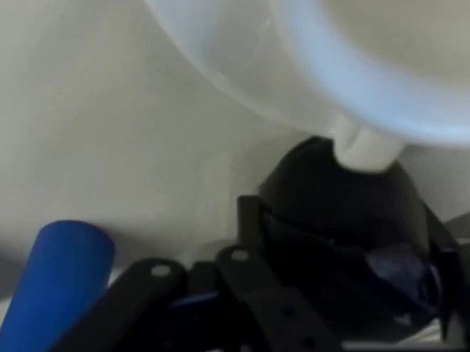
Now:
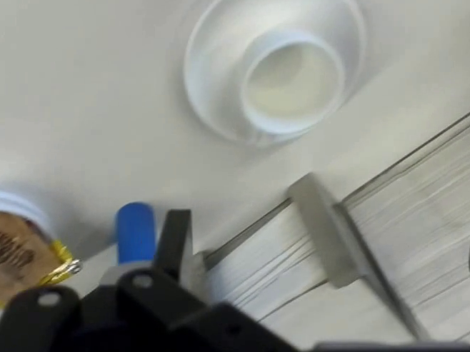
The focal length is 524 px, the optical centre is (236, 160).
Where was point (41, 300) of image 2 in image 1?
on the gripper
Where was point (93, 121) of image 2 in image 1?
out of view
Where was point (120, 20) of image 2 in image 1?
out of view
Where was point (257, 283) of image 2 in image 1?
out of view
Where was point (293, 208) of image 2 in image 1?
hidden
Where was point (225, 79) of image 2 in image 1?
out of view
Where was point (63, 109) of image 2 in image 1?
out of view
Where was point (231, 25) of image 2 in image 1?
out of view
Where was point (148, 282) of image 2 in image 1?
on the gripper
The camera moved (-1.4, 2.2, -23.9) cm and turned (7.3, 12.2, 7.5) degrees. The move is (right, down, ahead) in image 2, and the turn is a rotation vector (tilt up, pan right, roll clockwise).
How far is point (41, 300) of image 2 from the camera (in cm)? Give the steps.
In image 1: it moves with the camera, so can't triangulate
Estimated depth: about 10.6 cm
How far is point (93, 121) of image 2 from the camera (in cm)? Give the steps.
In image 1: out of view, so can't triangulate
Estimated depth: about 35.7 cm
